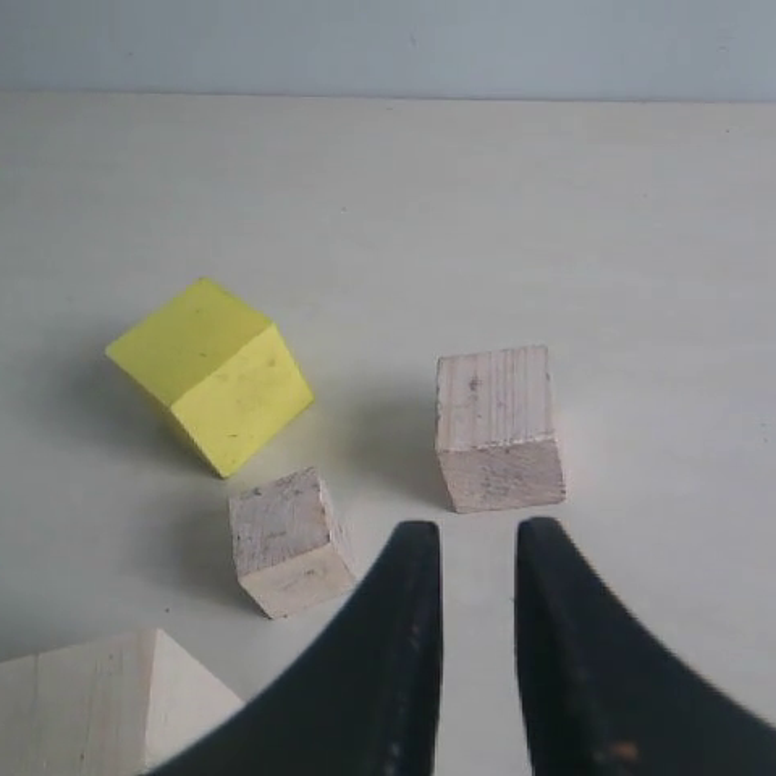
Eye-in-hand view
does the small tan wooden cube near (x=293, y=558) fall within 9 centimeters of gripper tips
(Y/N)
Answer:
N
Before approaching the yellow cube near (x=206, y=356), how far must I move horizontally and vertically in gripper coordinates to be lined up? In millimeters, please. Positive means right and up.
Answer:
[-119, -54]
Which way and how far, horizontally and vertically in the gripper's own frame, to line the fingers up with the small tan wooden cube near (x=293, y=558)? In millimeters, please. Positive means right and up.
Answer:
[-68, -111]
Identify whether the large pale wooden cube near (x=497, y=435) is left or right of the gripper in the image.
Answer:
right
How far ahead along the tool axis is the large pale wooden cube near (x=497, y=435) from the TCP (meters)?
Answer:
0.187
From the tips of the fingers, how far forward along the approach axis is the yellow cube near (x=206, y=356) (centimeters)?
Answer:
24.6
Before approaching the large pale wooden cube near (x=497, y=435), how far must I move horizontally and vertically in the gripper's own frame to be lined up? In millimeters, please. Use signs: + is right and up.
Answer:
[12, -67]
